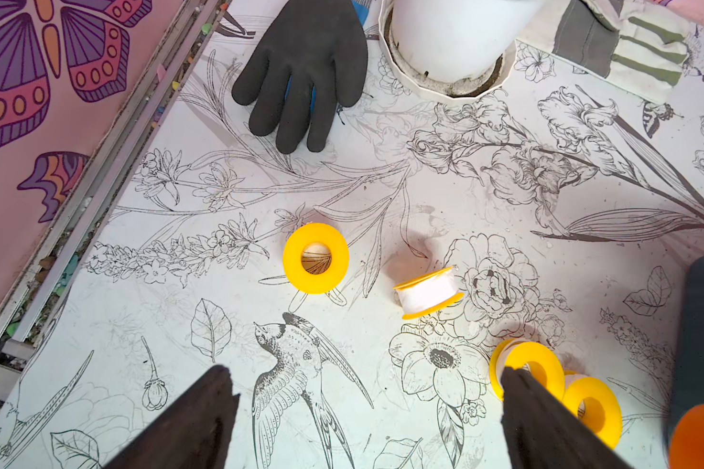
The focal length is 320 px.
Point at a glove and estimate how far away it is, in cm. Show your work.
Location: (304, 72)
Opposite edges: (274, 21), (364, 81)
Apparent size = sqrt((364 - 274)^2 + (81 - 21)^2) = 108 px
Real size: about 11.1 cm
Depth = focal length * real size / apparent size = 320 * 11.1 / 108 = 32.9 cm
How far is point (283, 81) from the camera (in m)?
0.33
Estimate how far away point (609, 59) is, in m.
0.41
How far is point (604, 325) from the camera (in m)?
0.33
